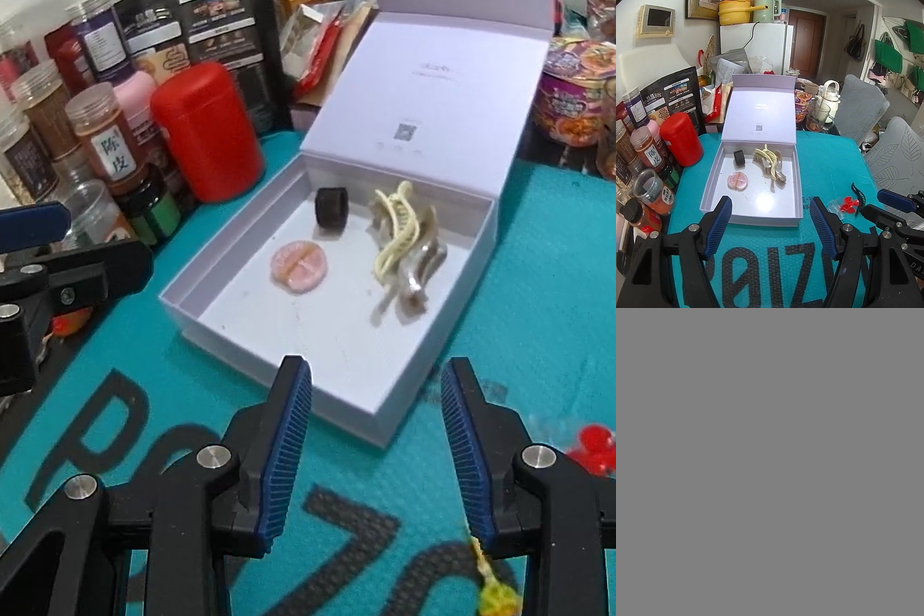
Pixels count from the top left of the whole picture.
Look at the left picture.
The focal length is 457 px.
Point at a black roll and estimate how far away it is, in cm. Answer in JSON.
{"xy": [333, 209], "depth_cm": 44.5}
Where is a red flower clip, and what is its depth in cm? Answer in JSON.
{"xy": [602, 450], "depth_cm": 25.7}
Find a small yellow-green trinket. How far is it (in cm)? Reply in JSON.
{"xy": [495, 594], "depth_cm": 21.4}
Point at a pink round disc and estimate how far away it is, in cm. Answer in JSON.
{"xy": [301, 265], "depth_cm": 42.9}
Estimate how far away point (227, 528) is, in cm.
6.4
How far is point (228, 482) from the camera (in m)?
0.073
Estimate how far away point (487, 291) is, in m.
0.397
